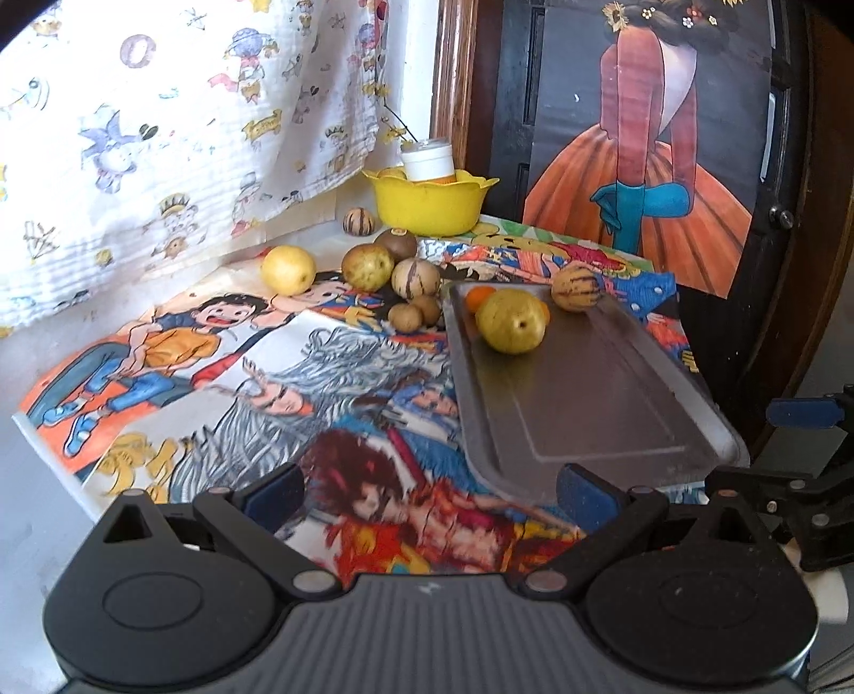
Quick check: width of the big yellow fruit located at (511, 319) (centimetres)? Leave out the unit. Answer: 5.3
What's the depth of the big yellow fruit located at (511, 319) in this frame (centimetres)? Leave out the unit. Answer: 29.4
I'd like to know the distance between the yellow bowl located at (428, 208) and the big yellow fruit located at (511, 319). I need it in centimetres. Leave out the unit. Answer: 34.2
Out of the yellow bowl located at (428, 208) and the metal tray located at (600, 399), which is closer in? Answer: metal tray
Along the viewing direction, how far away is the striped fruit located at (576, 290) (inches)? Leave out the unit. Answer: 15.0
